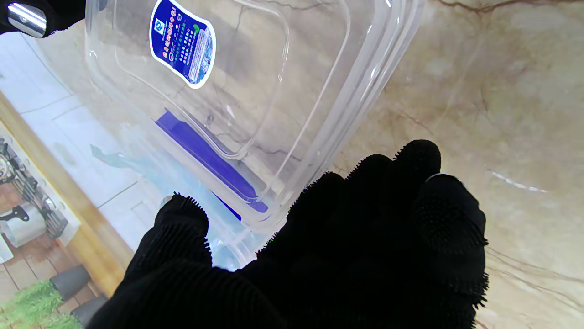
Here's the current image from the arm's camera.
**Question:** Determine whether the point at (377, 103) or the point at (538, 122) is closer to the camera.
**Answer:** The point at (538, 122)

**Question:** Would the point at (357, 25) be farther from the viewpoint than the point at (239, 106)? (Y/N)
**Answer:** N

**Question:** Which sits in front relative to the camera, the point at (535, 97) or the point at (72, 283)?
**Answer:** The point at (535, 97)

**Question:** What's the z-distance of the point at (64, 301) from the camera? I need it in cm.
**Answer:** 43.6cm

